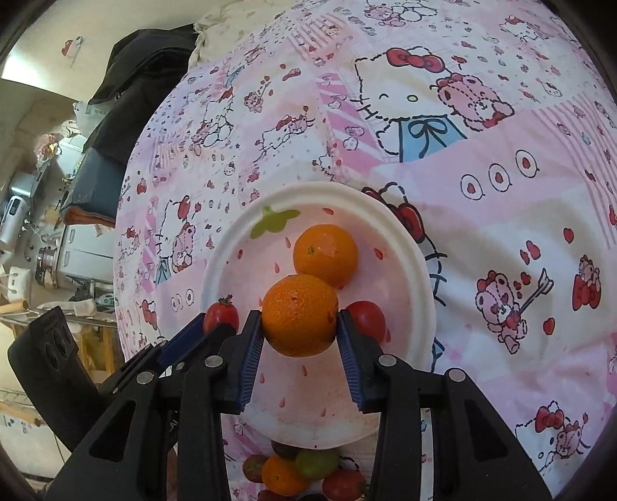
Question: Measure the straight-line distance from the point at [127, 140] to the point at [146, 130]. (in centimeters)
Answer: Around 14 centimeters, point to point.

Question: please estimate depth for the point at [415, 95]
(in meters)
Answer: Around 0.13 meters.

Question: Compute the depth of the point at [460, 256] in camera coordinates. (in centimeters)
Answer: Close to 11 centimeters.

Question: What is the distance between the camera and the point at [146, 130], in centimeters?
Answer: Looks like 39 centimeters.

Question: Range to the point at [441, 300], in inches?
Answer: The depth is 5 inches.

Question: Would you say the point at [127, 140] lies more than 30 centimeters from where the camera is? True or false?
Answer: true

